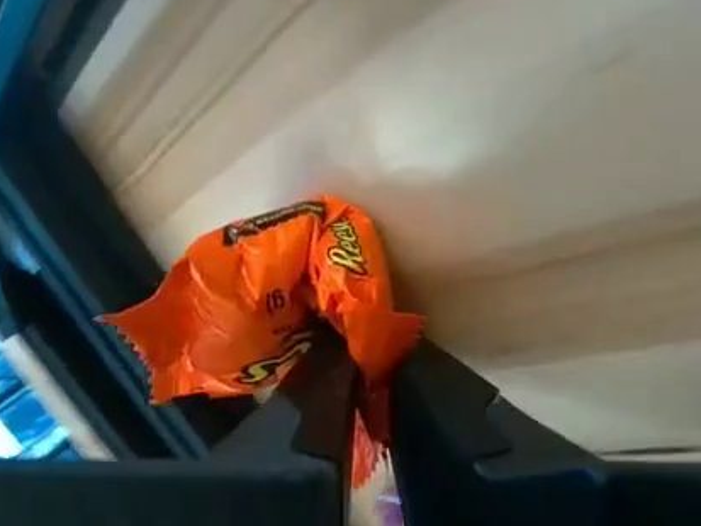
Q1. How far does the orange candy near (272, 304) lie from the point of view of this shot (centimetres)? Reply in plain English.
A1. The camera is separated from the orange candy near (272, 304) by 9.5 centimetres.

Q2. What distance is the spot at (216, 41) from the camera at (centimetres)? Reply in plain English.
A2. Along the camera's viewing axis, the spot at (216, 41) is 9.6 centimetres out.

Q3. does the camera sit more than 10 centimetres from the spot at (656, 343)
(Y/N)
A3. N

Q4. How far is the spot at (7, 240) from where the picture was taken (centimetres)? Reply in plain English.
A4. The depth of the spot at (7, 240) is 14.5 centimetres.

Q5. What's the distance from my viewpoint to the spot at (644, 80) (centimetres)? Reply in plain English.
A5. The estimated depth of the spot at (644, 80) from the camera is 6.5 centimetres.

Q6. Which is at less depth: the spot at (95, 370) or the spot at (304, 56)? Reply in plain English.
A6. When the spot at (95, 370) and the spot at (304, 56) are compared by distance to the camera, the closer is the spot at (304, 56).

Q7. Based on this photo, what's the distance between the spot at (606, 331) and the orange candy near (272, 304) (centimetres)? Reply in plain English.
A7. Taking depth into account, the spot at (606, 331) and the orange candy near (272, 304) are 5.3 centimetres apart.

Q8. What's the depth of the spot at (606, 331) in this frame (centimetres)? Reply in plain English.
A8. Along the camera's viewing axis, the spot at (606, 331) is 8.5 centimetres out.

